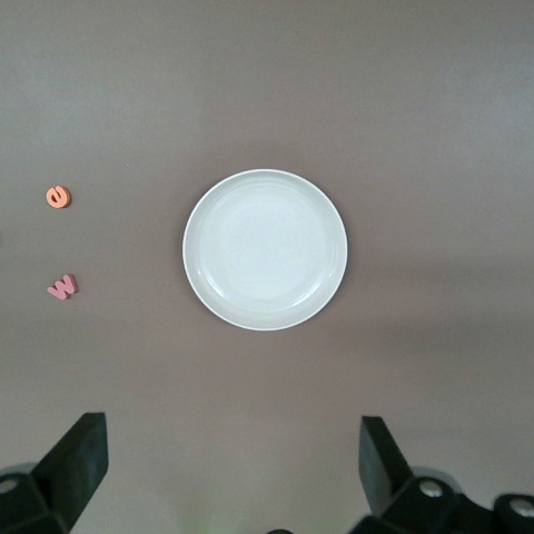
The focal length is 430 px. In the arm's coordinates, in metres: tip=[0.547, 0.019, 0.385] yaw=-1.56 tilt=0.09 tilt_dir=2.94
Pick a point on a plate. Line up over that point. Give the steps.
Plate: pixel (264, 236)
Spot straight below the gripper: (259, 254)
Error right in the picture ~ 0.006 m
Error up in the picture ~ 0.023 m
Picture right, in the arm's axes = (cos(yaw), sin(yaw)) = (cos(-1.56), sin(-1.56)) = (0.011, -1.000)
Picture up, in the arm's axes = (-sin(yaw), cos(yaw)) = (1.000, 0.011)
Move = error right * picture right + error up * picture up = 0.006 * (0.011, -1.000) + 0.023 * (1.000, 0.011) = (0.023, -0.006) m
Goal = tip + move = (0.547, 0.019) + (0.023, -0.006) = (0.570, 0.013) m
Length of the move = sqrt(0.023**2 + (-0.006)**2) = 0.024 m
Lined up before the move (within 0.02 m)? 0.024 >= 0.02, so no
